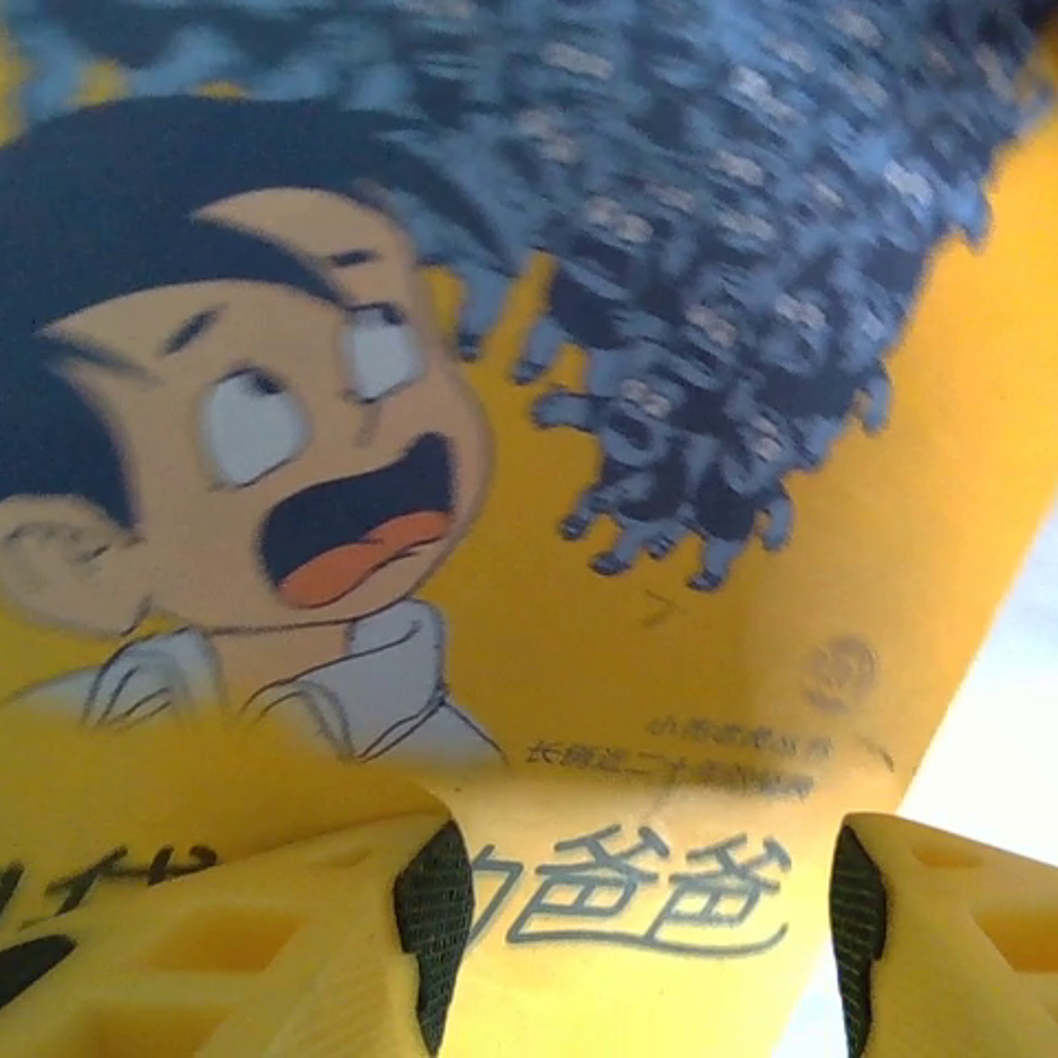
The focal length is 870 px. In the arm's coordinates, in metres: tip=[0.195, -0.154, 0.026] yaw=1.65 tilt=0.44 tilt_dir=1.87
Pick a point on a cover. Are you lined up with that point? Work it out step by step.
Cover: at (673, 620)
Spot straight below the gripper: (617, 816)
Error right in the picture ≈ 0.007 m
Error up in the picture ≈ 0.024 m
Picture right, in the arm's axes = (cos(yaw), sin(yaw)) = (cos(1.65), sin(1.65)) = (-0.079, 0.997)
Picture up, in the arm's axes = (-sin(yaw), cos(yaw)) = (-0.997, -0.079)
Move = error right · picture right + error up · picture up = 0.007 · (-0.079, 0.997) + 0.024 · (-0.997, -0.079) = (-0.024, 0.005) m
New position = tip + move = (0.195, -0.154) + (-0.024, 0.005) = (0.171, -0.149) m
Distance to move = √((-0.024)² + 0.005²) = 0.025 m
Lined up (within 0.02 m)? 0.025 ≥ 0.02, so no
